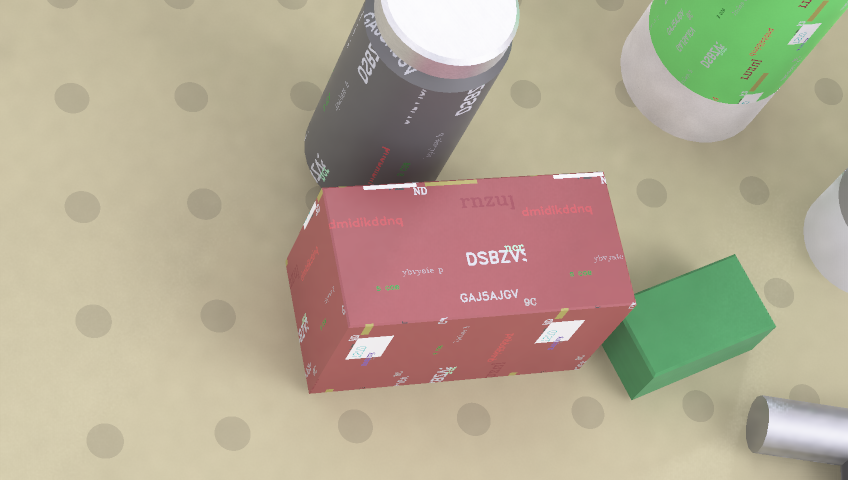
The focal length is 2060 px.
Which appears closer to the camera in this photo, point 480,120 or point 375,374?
point 375,374

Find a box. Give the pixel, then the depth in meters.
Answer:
[456, 280], 0.871 meters

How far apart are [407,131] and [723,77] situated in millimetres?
176

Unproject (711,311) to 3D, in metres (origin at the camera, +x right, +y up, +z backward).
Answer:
(0.133, -0.033, -0.953)

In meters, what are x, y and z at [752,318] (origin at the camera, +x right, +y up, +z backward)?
(0.152, -0.036, -0.957)

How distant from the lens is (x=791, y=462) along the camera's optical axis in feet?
3.170

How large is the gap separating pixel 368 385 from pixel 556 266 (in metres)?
0.103

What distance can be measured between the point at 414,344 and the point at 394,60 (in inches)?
4.84

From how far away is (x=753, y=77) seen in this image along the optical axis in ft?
3.190

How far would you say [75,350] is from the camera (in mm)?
896

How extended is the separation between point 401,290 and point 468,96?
3.38 inches

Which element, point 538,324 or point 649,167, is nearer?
point 538,324

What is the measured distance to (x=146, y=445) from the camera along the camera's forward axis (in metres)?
0.886

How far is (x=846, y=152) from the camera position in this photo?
105.1cm

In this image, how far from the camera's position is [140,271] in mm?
920

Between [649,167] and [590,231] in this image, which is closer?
[590,231]

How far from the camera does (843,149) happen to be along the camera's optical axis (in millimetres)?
1052

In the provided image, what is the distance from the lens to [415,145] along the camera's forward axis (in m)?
0.896
